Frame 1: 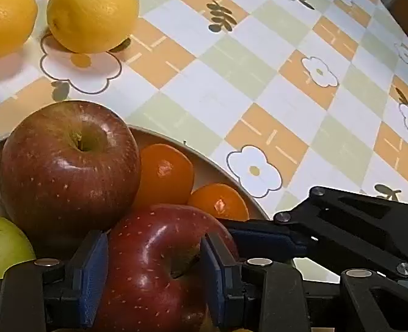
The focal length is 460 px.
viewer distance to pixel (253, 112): 0.340 metres
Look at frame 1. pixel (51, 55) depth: 0.279 metres
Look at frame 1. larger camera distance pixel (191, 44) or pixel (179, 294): pixel (191, 44)
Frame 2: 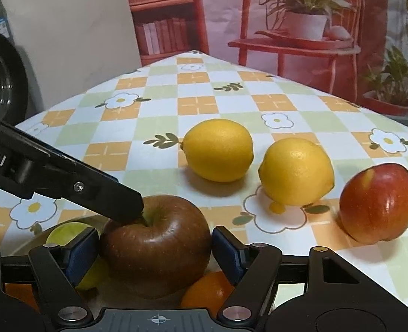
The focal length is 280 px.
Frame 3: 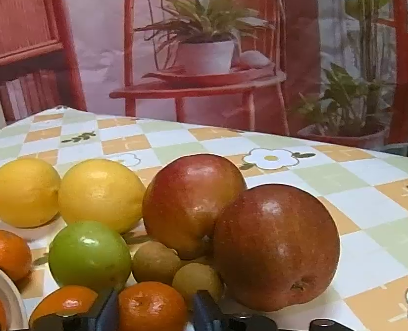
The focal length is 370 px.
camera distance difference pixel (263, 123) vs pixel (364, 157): 0.636 metres
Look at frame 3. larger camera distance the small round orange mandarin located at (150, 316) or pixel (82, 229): pixel (82, 229)
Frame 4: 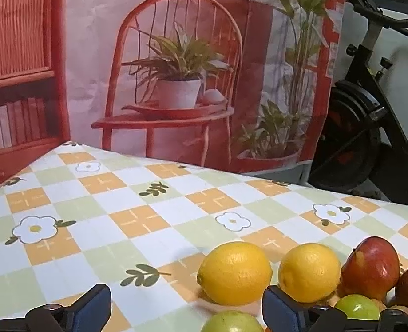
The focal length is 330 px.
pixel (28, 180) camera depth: 0.441 metres
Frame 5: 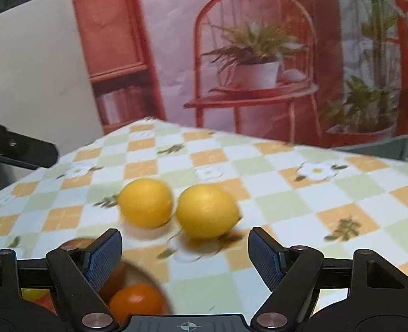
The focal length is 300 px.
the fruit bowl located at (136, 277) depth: 0.231 metres
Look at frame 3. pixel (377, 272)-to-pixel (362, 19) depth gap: 0.744 metres
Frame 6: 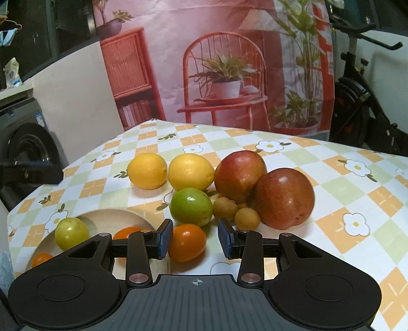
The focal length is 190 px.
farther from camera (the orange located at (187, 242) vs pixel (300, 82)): pixel (300, 82)
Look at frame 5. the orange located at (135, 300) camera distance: 0.195 metres
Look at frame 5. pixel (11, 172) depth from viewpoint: 1.217 metres
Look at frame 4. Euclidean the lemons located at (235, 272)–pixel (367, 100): 1.229 metres
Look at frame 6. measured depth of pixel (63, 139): 1.084 metres
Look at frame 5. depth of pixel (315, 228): 0.288 metres
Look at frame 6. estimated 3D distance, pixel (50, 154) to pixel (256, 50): 1.353 metres
